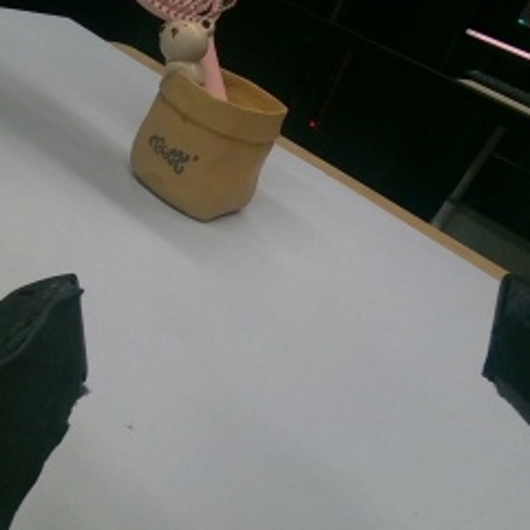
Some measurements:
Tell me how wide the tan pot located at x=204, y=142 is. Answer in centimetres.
That'd be about 7.6 centimetres.

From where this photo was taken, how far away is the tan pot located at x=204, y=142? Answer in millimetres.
Maybe 276 millimetres.

